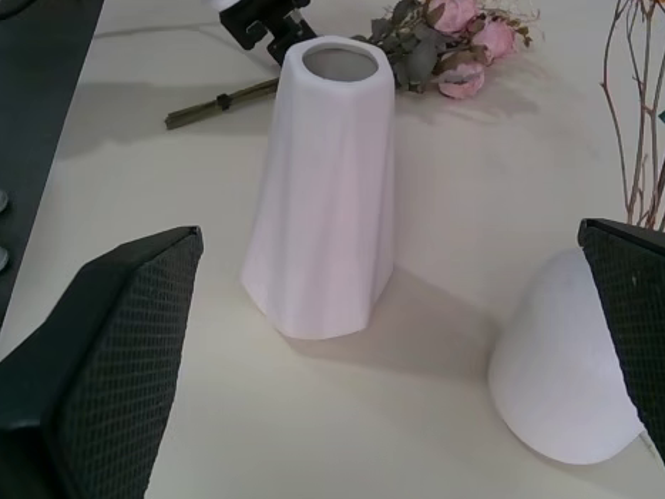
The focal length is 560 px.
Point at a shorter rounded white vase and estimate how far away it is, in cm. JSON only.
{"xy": [556, 382], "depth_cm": 24.8}
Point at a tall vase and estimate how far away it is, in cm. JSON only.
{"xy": [319, 261], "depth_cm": 27.0}
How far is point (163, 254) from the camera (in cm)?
8.4
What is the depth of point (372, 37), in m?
0.465
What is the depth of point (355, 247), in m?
0.262
